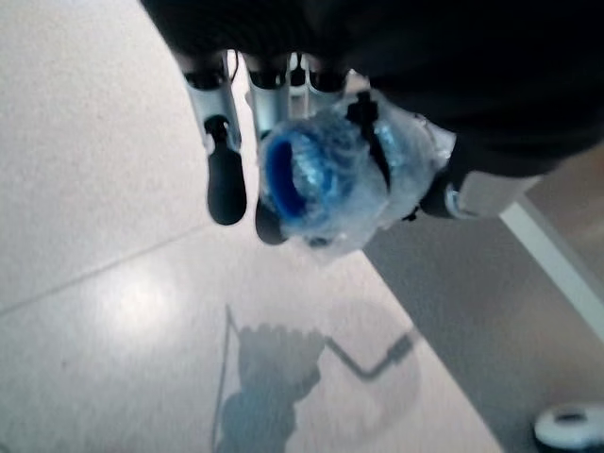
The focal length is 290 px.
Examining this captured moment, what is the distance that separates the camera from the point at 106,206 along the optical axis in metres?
0.34

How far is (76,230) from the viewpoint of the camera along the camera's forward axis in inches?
12.57

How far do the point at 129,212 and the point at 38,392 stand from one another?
18.8 centimetres

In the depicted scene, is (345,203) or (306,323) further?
(306,323)

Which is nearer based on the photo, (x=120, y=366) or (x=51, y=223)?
(x=120, y=366)

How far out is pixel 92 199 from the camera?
0.34 m

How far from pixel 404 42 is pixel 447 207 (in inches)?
2.44

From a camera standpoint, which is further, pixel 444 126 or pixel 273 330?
pixel 273 330

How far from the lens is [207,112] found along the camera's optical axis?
112 millimetres

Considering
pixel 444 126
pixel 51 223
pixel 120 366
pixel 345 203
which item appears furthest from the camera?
pixel 51 223

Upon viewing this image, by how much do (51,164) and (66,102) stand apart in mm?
104

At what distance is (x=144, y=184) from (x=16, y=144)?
152 millimetres

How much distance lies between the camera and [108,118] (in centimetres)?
39.0

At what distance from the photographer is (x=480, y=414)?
329 mm

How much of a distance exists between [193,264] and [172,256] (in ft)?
0.09

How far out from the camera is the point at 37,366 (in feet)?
0.84

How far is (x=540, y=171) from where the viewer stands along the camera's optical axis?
77 mm

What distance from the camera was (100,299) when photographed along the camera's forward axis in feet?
0.97

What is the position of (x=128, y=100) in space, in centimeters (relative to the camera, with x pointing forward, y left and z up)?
(41.0, 25.0, 19.8)

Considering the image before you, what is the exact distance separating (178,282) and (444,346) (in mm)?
315

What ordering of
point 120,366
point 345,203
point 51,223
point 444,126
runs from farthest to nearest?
point 51,223
point 120,366
point 345,203
point 444,126

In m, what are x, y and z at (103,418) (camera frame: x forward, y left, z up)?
(0.251, 0.175, -0.150)

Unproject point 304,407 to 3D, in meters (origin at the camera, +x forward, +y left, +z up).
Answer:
(0.291, 0.004, -0.162)
